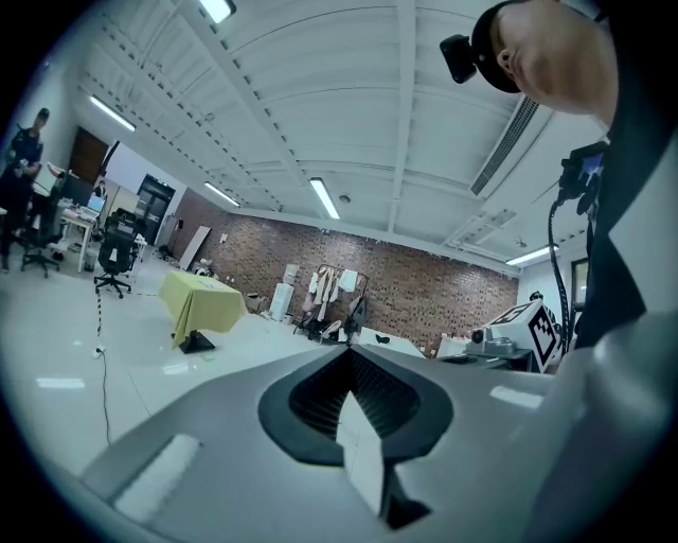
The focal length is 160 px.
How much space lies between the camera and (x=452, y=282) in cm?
313.9

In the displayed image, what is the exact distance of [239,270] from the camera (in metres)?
4.207

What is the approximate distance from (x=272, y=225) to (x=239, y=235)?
1.262 metres

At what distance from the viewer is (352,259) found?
144.08 inches

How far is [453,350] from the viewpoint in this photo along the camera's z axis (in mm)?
2587

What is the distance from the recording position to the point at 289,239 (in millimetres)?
4098

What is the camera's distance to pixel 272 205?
410.9cm

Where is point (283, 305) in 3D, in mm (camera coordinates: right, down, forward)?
(-1390, 857, 3472)

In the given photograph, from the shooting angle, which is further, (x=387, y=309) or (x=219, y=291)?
(x=387, y=309)

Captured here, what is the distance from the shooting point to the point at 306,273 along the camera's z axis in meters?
3.814

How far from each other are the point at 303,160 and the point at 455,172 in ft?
7.464

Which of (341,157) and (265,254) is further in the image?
(265,254)

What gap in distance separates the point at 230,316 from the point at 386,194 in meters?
2.961

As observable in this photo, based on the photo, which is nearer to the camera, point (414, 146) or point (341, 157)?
point (414, 146)

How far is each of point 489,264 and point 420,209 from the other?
225.1 centimetres

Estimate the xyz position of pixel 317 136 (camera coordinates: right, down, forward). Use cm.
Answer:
(-36.3, -177.0, 177.3)

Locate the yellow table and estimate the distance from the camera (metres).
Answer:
[202,302], 1.184 metres

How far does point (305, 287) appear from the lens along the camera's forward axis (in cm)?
374.1
